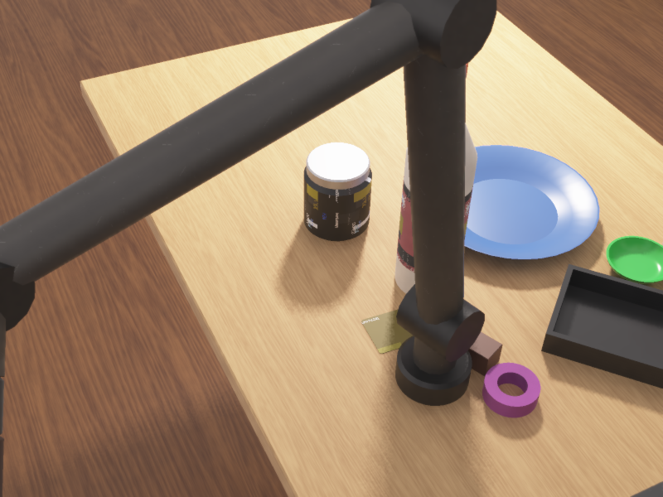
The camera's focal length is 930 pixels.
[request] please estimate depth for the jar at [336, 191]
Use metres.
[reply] approximately 1.100 m
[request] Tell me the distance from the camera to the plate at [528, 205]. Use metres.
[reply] approximately 1.210 m
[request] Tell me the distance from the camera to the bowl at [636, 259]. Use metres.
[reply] approximately 1.138 m
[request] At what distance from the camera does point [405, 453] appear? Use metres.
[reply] approximately 0.931 m
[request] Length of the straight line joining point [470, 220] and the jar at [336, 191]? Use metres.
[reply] approximately 0.194 m
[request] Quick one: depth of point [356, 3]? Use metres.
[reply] approximately 3.228 m
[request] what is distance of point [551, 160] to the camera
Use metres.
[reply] approximately 1.250 m
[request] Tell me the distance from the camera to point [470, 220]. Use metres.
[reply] approximately 1.185 m
